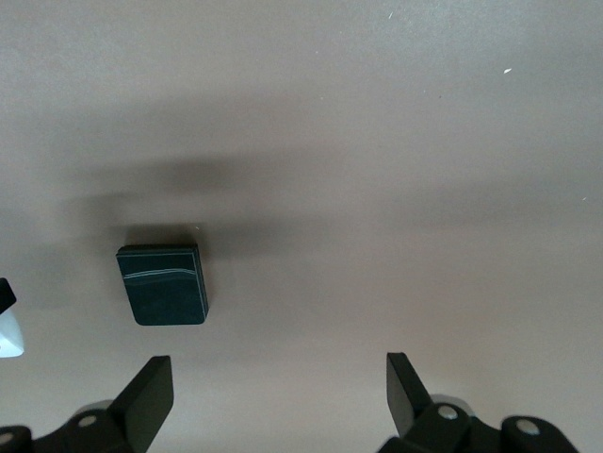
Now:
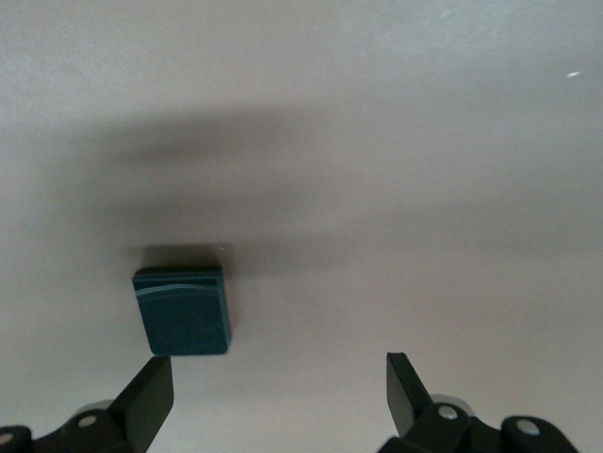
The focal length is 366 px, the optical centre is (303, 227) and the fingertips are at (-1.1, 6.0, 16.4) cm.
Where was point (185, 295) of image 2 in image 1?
[167, 269]
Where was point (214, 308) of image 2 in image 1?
[192, 281]
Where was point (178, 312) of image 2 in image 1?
[159, 285]
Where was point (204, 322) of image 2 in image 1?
[184, 294]
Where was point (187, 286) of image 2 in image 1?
[166, 261]
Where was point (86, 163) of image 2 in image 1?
[72, 150]
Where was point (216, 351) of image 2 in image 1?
[194, 321]
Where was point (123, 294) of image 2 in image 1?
[108, 269]
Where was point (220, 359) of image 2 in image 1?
[199, 328]
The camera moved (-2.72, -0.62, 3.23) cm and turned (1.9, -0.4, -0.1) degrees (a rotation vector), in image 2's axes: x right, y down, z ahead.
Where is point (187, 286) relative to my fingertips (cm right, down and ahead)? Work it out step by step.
In image 1: (166, 261)
Lens distortion: small
Without the rotation = (166, 261) rotated by (-1.9, 0.4, 0.1) degrees = (168, 273)
Disparity in x = 168 - 187 = -19 px
Pixels from centre = 168 - 303 = -135 px
Depth = (focal length * move right - pixels from centre * move ahead) / disparity = (366 * (-2.72) - (-135) * 3.23) / (-19) = (-995.52 - (-436.05)) / (-19) = -559.47 / (-19) = 29.4 cm
Right of the camera = (x - centre x) * depth / focal length = (187 - 303) * 29.4 / 366 = -9.3 cm
Down from the camera = (y - centre y) * depth / focal length = (286 - 227) * 29.4 / 366 = 4.7 cm
From the fingertips = (right, down, depth) - fingertips = (-9.3, 4.7, 29.4) - (-1.1, 6.0, 16.4) = (-8.2, -1.3, 13.0) cm
Between the fingers? no
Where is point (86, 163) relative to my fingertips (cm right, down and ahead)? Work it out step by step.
In image 1: (72, 150)
Lens distortion: small
Without the rotation = (72, 150) rotated by (-1.9, 0.4, 0.1) degrees = (77, 163)
Disparity in x = 77 - 86 = -9 px, too small to triangulate
Depth ≈ 27.5 cm
Right of the camera ≈ -16.5 cm
Down from the camera ≈ -4.9 cm
From the fingertips = (right, down, depth) - fingertips = (-16.5, -4.9, 27.5) - (-1.1, 6.0, 16.4) = (-15.4, -10.9, 11.1) cm
Between the fingers? no
